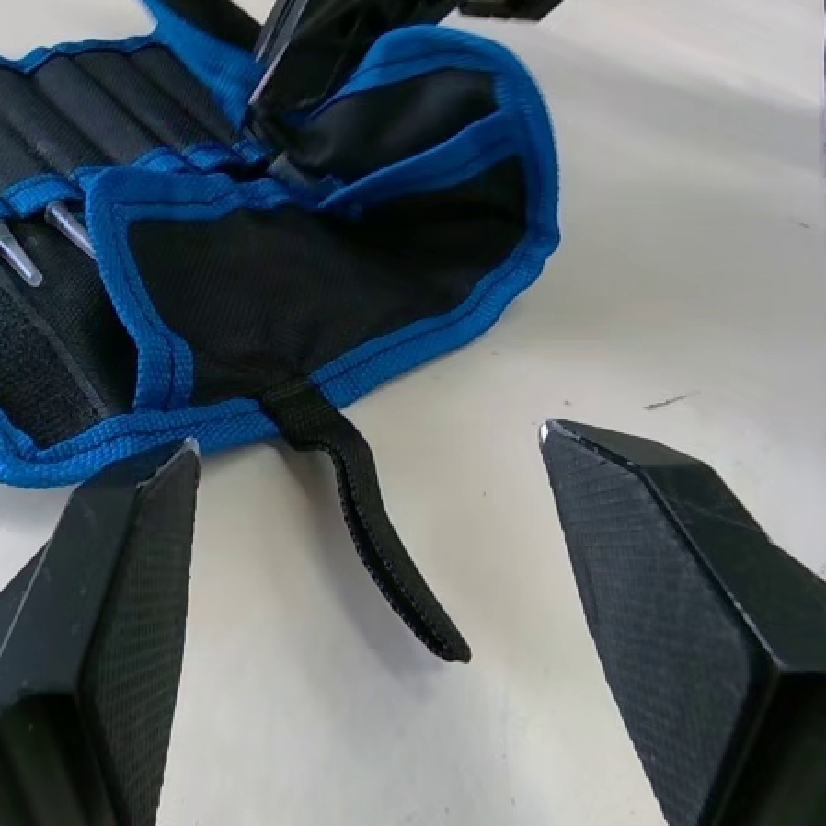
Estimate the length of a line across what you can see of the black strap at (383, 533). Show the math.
Physical span ≈ 6.4 cm
Endpoints: (288, 384), (466, 661)
Span in pixels = √((466 − 288)² + (661 − 384)²) = 329 px
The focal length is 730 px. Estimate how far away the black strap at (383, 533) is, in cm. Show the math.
Depth = focal length × physical span / span in pixels = 730 × 6.4 / 329 = 14.2 cm
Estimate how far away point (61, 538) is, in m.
0.072
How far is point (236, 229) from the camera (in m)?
0.179
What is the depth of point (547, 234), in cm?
19.5
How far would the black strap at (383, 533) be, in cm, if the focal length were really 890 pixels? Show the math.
Depth = focal length × physical span / span in pixels = 890 × 6.4 / 329 = 17.3 cm
